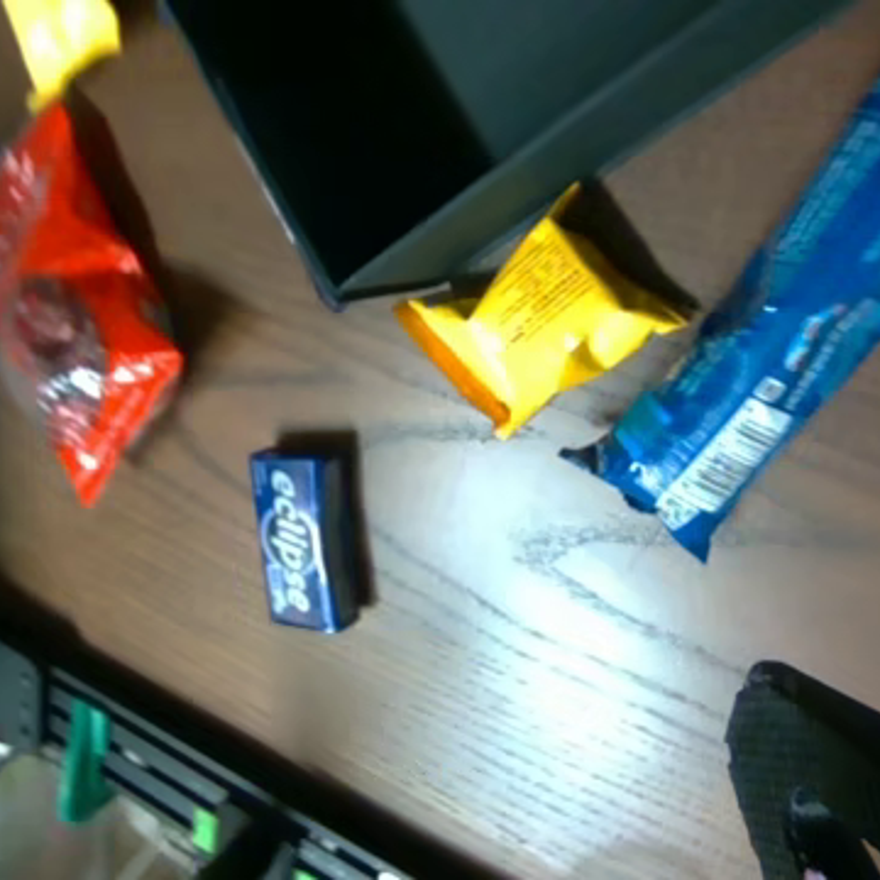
Input: From the camera's perspective, is 'to the right of the red packet @ (x=37, y=248)' a wrong description of where the small yellow packet @ (x=521, y=343) is?
Output: No
Input: Suppose a hand presses on the camera-view left side of the small yellow packet @ (x=521, y=343) and shoves it sideways; will the small yellow packet @ (x=521, y=343) go away from the gripper or toward the gripper?
Output: Away from the gripper
